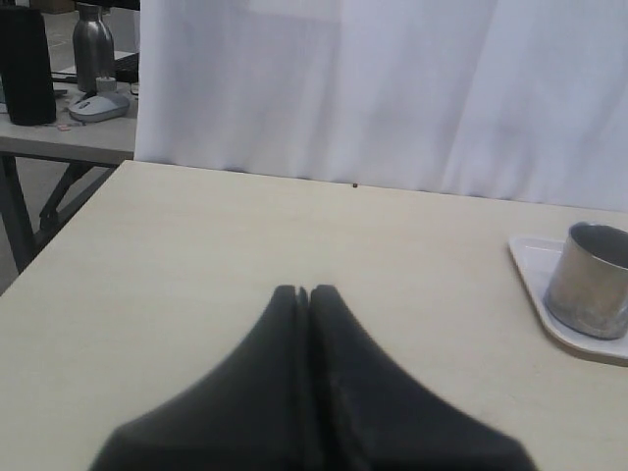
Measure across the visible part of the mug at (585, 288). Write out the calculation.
True size ≈ 10.8 cm
Edge pixels: (585, 223), (585, 333)
Size in the image = 333 − 223 = 110 px
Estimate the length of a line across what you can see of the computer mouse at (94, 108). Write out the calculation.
True size ≈ 10.9 cm
Edge pixels: (71, 115), (129, 99)
Size in the image = √((129 − 71)² + (115 − 99)²) = 60 px
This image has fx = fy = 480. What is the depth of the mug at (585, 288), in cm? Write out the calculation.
Distance = focal length × true size ÷ size in the image = 480 × 10.8 ÷ 110 = 47.1 cm
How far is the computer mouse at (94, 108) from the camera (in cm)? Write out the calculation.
Distance = focal length × true size ÷ size in the image = 480 × 10.9 ÷ 60 = 87.2 cm
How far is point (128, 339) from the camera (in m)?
0.384
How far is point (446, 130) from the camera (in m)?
0.646
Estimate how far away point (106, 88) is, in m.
0.922
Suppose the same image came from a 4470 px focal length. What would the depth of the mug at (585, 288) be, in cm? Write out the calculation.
Distance = focal length × true size ÷ size in the image = 4470 × 10.8 ÷ 110 = 438.9 cm
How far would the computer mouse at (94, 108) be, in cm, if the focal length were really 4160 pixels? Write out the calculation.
Distance = focal length × true size ÷ size in the image = 4160 × 10.9 ÷ 60 = 755.7 cm
